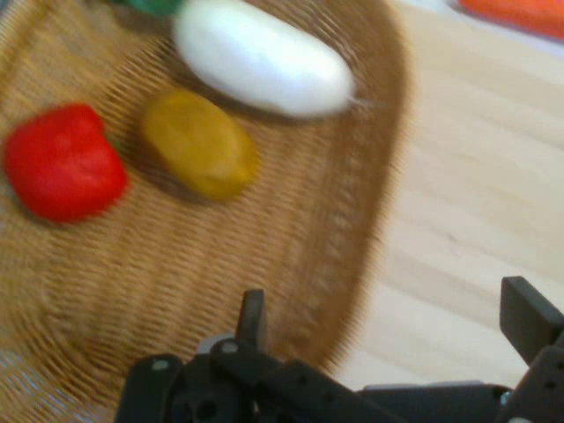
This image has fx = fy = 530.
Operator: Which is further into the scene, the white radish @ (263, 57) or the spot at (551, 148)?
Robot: spot at (551, 148)
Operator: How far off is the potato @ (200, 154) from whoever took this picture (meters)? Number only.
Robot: 0.328
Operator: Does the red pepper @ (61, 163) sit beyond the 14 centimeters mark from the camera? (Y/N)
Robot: Y.
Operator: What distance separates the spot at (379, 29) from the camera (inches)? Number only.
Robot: 13.4
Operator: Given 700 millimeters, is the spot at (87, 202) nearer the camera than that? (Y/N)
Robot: Y.
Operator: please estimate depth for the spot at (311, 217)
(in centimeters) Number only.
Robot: 36.5
